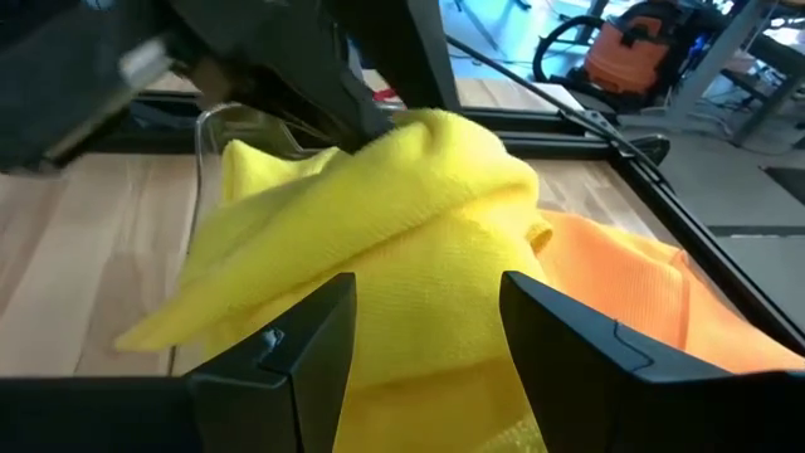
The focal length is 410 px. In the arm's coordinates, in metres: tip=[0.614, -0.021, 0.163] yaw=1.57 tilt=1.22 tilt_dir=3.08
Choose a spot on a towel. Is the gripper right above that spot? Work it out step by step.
Towel: pixel (411, 213)
Going straight down, the gripper lands at: (428, 322)
Gap right in the image ≈ -0.009 m
Gap up in the image ≈ 0.018 m
Image right, in the arm's axes = (cos(yaw), sin(yaw)) = (cos(1.57), sin(1.57)) = (0.001, 1.000)
Image up, in the arm's axes = (-sin(yaw), cos(yaw)) = (-1.000, 0.001)
Move = gap right × image right + gap up × image up = -0.009 × (0.001, 1.000) + 0.018 × (-1.000, 0.001) = (-0.018, -0.009) m
Goal = tip + move = (0.614, -0.021) + (-0.018, -0.009) = (0.596, -0.030) m
Distance to move = √((-0.018)² + (-0.009)²) = 0.02012 m
Lined up (within 0.02 m)? 0.02012 ≥ 0.02, so no
